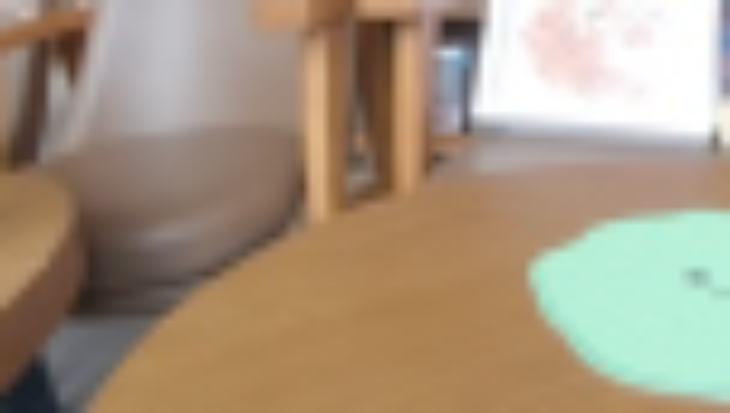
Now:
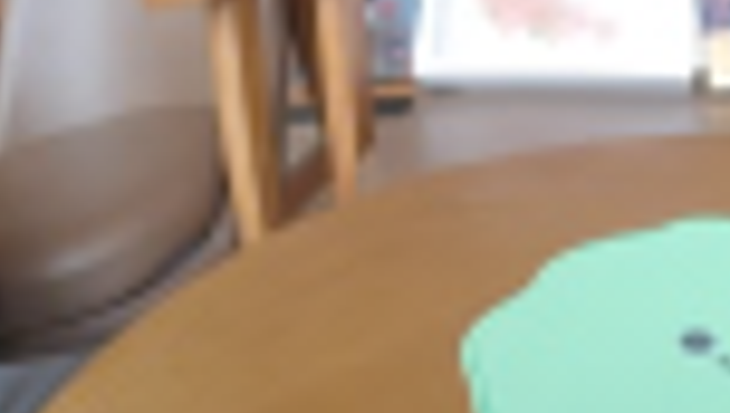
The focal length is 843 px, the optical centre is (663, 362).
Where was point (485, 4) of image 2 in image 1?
[536, 61]
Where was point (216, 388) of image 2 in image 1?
[342, 284]
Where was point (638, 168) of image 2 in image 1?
[661, 179]
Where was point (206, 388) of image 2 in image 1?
[334, 284]
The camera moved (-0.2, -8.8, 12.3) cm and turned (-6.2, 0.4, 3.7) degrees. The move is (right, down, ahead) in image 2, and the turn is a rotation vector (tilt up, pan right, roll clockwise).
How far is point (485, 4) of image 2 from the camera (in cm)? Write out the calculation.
Match in image 1: (536, 61)
Lens distortion: too large to triangulate
Estimated depth ≈ 83.0 cm
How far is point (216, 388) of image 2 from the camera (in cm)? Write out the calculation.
Match in image 1: (342, 284)
Lens distortion: too large to triangulate
Estimated depth ≈ 30.4 cm
